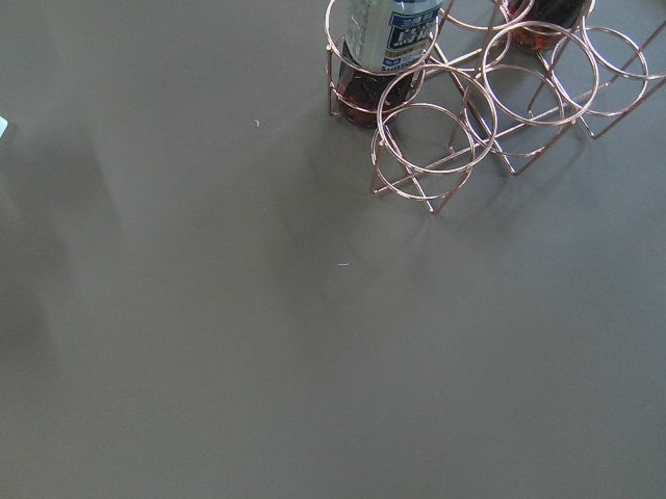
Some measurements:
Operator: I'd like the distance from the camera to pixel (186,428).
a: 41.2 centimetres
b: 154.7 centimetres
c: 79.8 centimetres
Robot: a
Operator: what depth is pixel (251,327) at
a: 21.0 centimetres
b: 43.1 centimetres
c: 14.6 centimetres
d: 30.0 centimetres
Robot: b
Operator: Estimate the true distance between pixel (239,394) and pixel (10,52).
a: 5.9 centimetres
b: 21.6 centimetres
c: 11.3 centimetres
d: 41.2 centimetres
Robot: d
